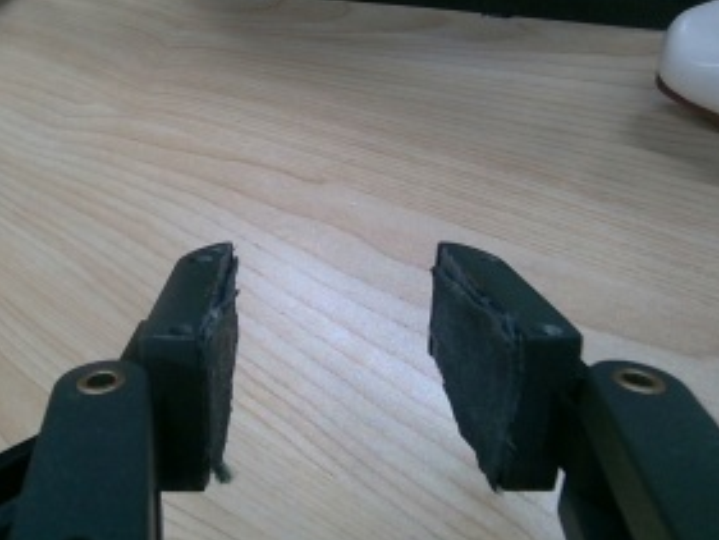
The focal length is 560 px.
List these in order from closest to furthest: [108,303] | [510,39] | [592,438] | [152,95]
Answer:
[592,438]
[108,303]
[510,39]
[152,95]

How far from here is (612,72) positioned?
201 mm

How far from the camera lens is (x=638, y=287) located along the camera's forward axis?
0.16m

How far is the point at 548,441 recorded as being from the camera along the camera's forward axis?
0.265 ft

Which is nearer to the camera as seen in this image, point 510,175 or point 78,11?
point 510,175

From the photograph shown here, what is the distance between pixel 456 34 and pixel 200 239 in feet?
0.44

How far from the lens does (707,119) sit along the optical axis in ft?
0.60

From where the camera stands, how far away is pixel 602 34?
0.697 ft

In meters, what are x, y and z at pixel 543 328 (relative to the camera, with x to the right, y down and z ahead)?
(0.024, 0.008, 0.077)

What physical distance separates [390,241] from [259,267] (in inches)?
1.83

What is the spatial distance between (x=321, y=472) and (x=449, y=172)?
0.350 feet

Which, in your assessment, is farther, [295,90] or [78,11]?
[78,11]

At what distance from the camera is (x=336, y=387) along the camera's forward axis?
0.16m

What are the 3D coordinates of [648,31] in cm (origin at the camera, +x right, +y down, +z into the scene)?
(10.1, -8.4, 20.8)

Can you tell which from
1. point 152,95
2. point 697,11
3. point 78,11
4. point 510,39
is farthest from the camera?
point 78,11

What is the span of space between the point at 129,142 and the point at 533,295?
0.22 m

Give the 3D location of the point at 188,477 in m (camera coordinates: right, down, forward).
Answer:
(-0.024, 0.029, 0.075)

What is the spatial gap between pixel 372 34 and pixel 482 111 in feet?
0.24

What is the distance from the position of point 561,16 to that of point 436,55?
47 mm

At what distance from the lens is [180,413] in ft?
0.24

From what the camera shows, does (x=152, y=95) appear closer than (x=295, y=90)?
No

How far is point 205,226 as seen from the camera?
0.689 ft

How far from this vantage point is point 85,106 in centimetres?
27.6
